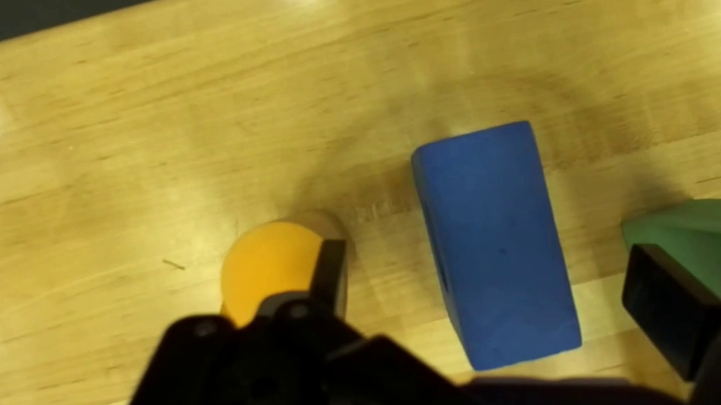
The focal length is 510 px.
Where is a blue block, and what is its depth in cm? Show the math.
Pixel: (478, 168)
Edge pixels: (468, 134), (524, 360)
Apparent span = sqrt((524 - 468)**2 + (360 - 134)**2) = 233 px
Actual span ~ 7.4 cm
Distance = focal length * actual span / apparent span = 510 * 7.4 / 233 = 16.2 cm
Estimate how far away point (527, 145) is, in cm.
16.0
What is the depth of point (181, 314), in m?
0.237
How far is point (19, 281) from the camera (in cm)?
23.8
